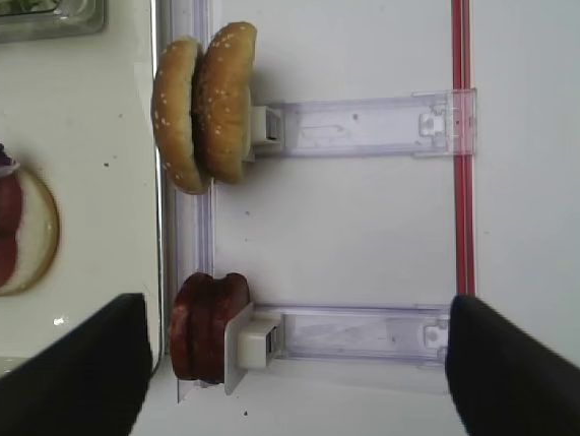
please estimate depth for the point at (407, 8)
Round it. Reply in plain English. The point at (407, 8) sits 30 cm from the camera.
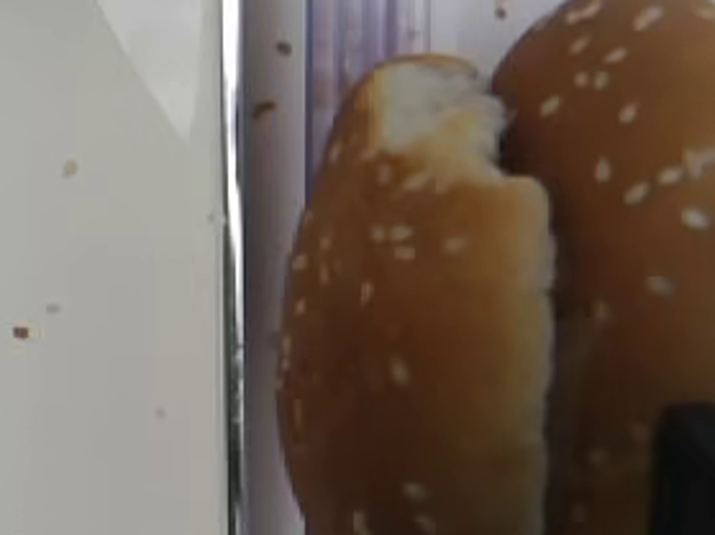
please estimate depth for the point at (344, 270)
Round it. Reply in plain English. The point at (344, 270) sits 14 cm from the camera.
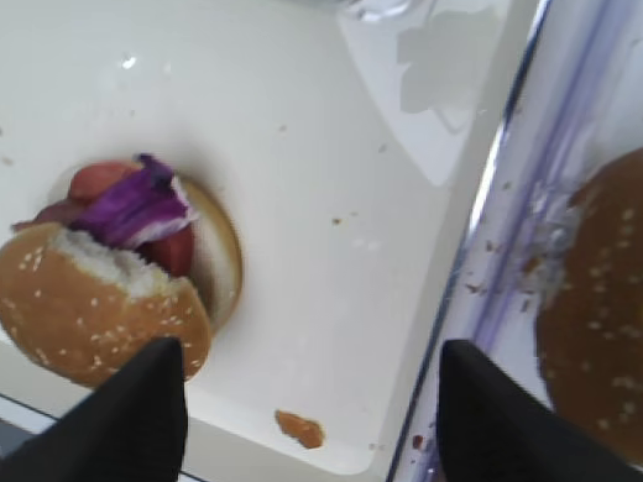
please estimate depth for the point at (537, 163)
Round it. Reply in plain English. The point at (537, 163) sits 20 cm from the camera.
